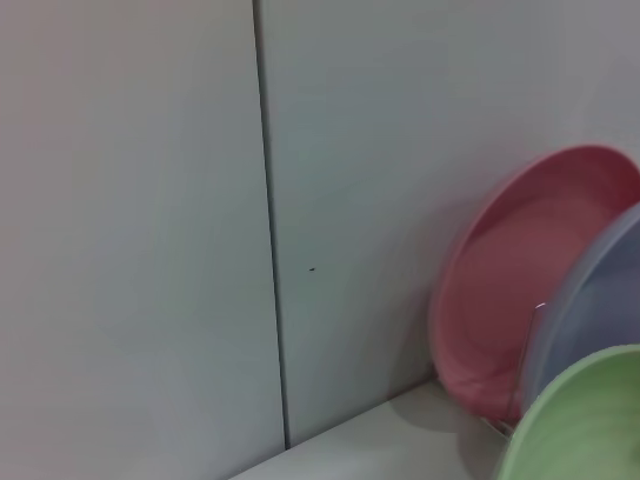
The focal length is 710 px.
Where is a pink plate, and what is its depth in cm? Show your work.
Position in the image: (521, 271)
Edge pixels: (450, 393), (594, 146)
Size in pixels = sqrt((594 - 450)^2 + (393 - 146)^2) = 286 px
Real size: about 18.0 cm
Depth = focal length * real size / size in pixels = 710 * 18.0 / 286 = 44.7 cm
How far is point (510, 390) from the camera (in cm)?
50.2
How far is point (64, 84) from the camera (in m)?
0.314
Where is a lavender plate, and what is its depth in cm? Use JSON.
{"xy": [615, 295], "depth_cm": 43.6}
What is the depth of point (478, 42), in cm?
43.5
